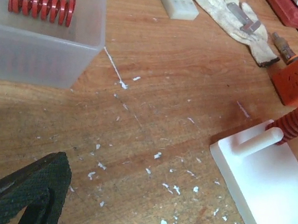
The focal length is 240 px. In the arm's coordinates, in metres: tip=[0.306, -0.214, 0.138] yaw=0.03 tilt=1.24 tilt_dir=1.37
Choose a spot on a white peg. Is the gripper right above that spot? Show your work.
White peg: at (257, 142)
Spot straight below the gripper: (94, 220)
Gap right in the image ≈ 0.131 m
Gap up in the image ≈ 0.074 m
Image right, in the arm's axes = (cos(yaw), sin(yaw)) = (cos(0.03), sin(0.03)) = (1.000, 0.030)
Image up, in the arm's axes = (-sin(yaw), cos(yaw)) = (-0.030, 1.000)
Move = gap right * image right + gap up * image up = 0.131 * (1.000, 0.030) + 0.074 * (-0.030, 1.000) = (0.129, 0.078) m
Target = tip + move = (0.306, -0.214) + (0.129, 0.078) = (0.435, -0.136) m
Distance to move = sqrt(0.129^2 + 0.078^2) = 0.151 m
Lined up (within 0.02 m)? 0.151 >= 0.02, so no
